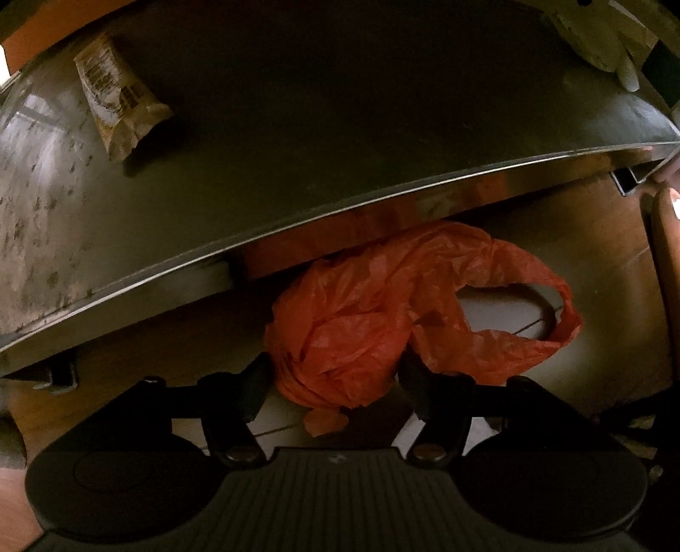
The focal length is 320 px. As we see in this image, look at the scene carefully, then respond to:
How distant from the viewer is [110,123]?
0.284 feet

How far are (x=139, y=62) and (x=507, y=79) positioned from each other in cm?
16.7

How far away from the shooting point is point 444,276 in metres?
0.168

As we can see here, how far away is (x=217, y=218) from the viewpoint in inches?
3.51

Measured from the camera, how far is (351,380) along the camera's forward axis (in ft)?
0.427

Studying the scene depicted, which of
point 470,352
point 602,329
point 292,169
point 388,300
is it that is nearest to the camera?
point 292,169

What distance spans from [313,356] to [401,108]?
10.2 cm

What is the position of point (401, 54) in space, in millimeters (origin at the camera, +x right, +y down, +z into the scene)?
(27, -93, 104)

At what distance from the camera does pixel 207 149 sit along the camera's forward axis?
0.093m

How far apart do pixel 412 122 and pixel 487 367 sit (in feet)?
0.470

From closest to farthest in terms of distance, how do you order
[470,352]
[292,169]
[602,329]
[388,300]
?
1. [292,169]
2. [388,300]
3. [470,352]
4. [602,329]

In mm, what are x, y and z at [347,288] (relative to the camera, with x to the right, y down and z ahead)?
(4, 3, 133)

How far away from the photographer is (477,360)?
0.170 m

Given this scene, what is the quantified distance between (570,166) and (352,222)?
10.8 centimetres

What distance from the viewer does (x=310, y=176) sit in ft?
0.304

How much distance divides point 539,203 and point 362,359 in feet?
0.712

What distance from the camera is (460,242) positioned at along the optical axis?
168mm

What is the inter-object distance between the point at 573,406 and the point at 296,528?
246mm

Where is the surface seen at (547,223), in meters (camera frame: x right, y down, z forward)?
(0.178, -0.049, 0.224)

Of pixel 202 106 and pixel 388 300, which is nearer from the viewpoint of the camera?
pixel 202 106

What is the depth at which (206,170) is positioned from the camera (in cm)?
9.2

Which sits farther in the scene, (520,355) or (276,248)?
(520,355)

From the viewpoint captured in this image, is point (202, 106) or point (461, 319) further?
point (461, 319)
